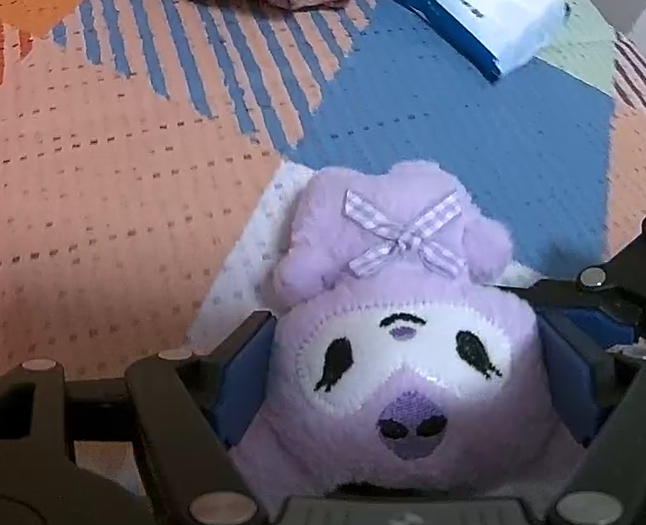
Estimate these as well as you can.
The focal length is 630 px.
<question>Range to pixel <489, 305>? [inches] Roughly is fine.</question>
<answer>6</answer>
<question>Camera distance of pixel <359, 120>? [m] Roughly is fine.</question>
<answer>0.24</answer>
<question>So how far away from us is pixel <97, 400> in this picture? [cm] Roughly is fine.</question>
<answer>10</answer>
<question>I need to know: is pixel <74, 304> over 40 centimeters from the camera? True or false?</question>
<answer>False.</answer>
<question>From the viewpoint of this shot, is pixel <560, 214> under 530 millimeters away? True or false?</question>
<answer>True.</answer>
